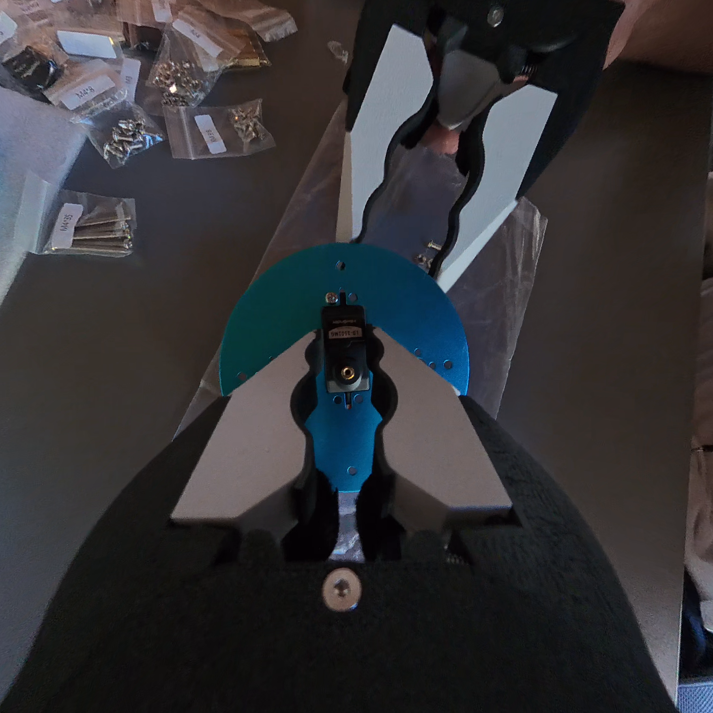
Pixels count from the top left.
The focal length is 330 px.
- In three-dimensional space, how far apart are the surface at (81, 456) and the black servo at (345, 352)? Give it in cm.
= 15.0
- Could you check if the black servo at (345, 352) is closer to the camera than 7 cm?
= no
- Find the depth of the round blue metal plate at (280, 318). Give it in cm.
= 15.5
